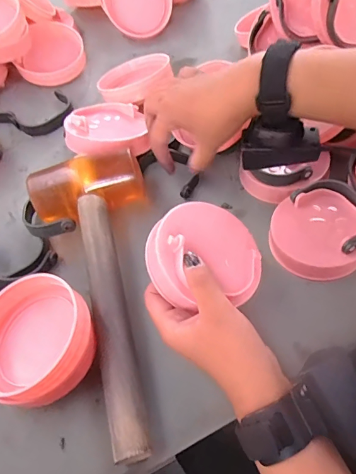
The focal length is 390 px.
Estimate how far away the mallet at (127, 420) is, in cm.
34.3
